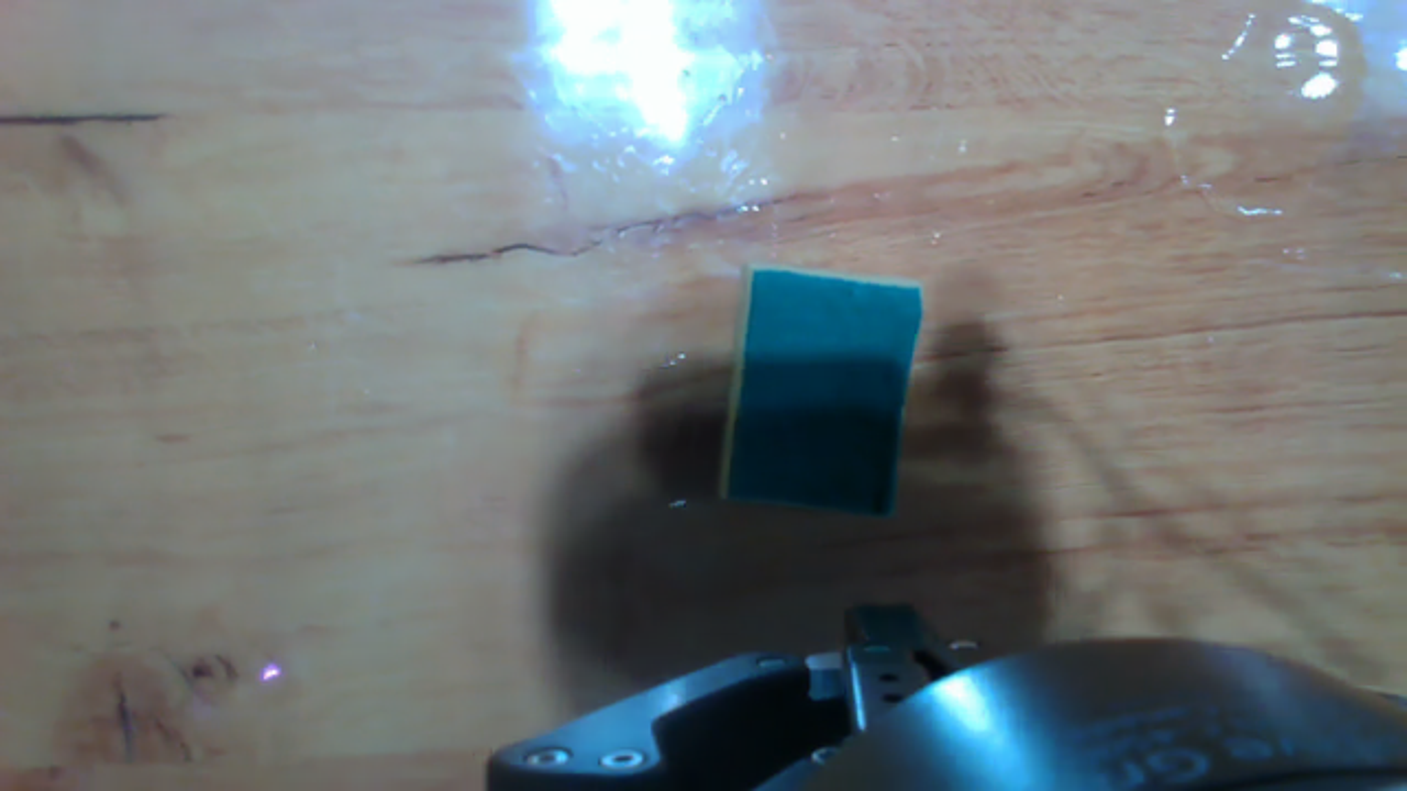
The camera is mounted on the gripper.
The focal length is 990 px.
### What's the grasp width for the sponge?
It's about 7.3 cm across.

